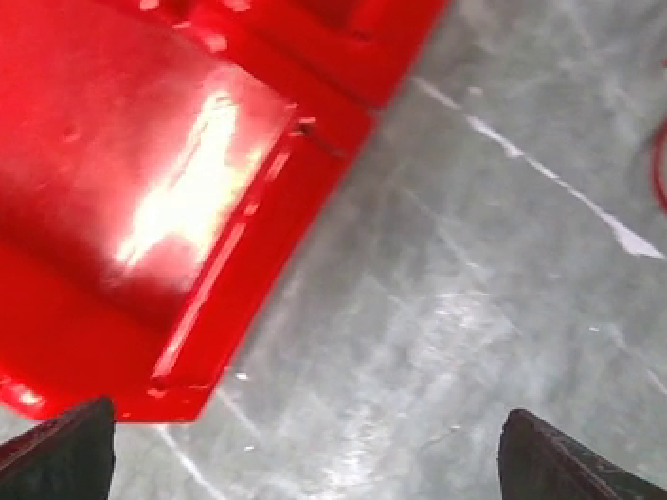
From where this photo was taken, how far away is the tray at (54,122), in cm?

Maybe 26.5 centimetres.

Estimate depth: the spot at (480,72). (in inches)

Around 10.3 inches.

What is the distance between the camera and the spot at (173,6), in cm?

I'd say 18.3 centimetres.

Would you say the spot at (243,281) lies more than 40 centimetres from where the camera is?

nope

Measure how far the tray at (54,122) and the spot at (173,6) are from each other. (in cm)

Approximately 10.3 centimetres.

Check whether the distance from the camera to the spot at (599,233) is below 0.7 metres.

yep

